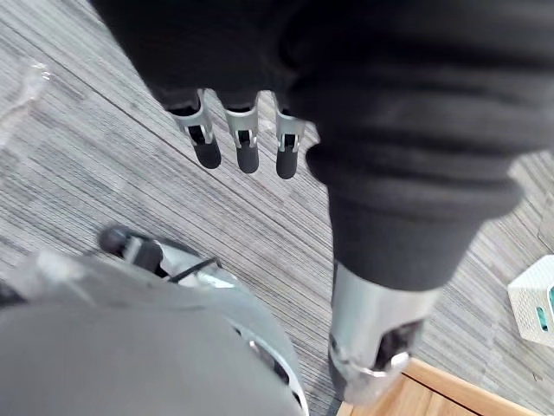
- Between the surface at x=354, y=361 and the surface at x=244, y=366, what's the distance (cm)? No need to be exact. Format: JSON
- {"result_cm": 7}
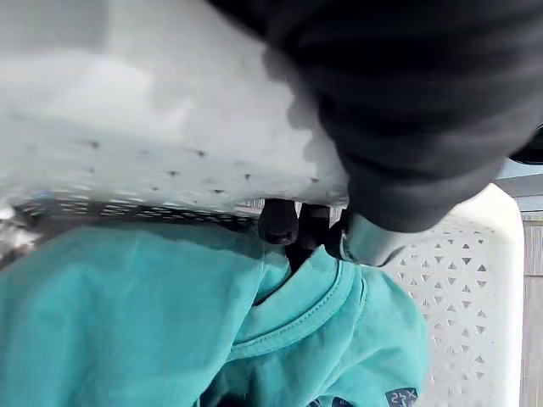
- Between the surface at x=118, y=93 and the surface at x=313, y=191, what's the distance (cm)? No need to be exact. Format: JSON
- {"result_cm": 6}
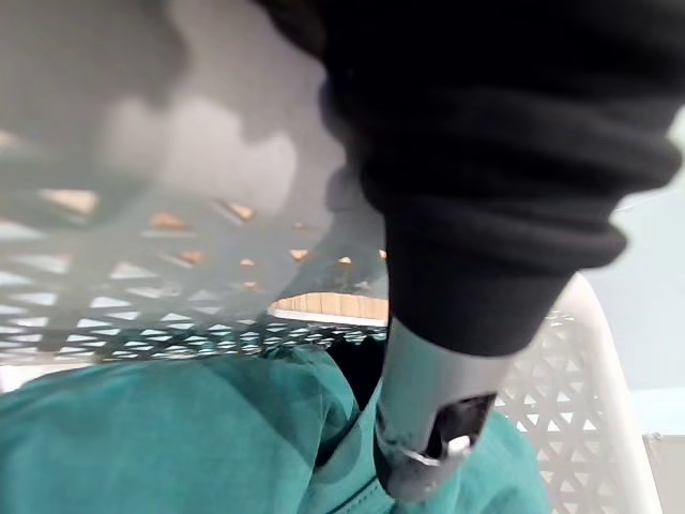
- Between the surface at x=261, y=449 and the surface at x=414, y=392, what's the distance (cm)? No need to be exact. Format: JSON
- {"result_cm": 6}
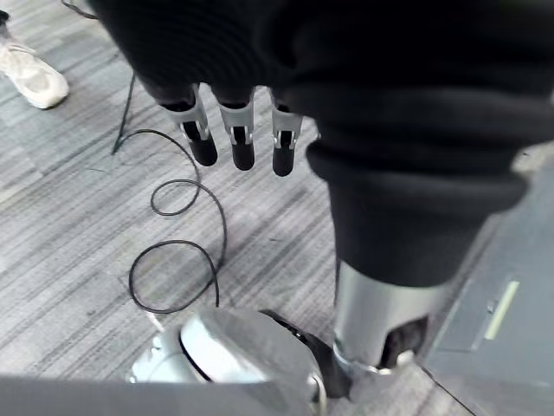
- Between the surface at x=22, y=347 and the surface at x=151, y=327, what's the distance (cm)? No need to be exact. Format: JSON
- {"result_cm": 21}
